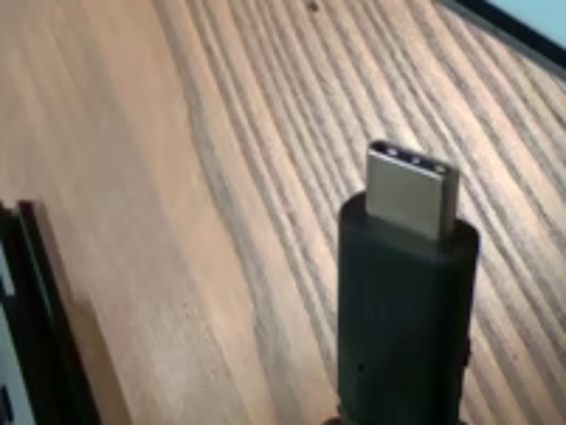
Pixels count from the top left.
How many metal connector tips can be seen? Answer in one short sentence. There is one metal connector tip.
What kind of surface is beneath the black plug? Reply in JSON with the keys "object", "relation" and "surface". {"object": "black plug", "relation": "above", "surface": "wood-grain surface"}
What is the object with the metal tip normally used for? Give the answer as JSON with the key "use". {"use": "connecting to a device's USB-C port to charge it or transfer data"}
If I'm looking through this camera, how far away is the spot at pixel (x=40, y=147)? A rough figure will do. 417 mm
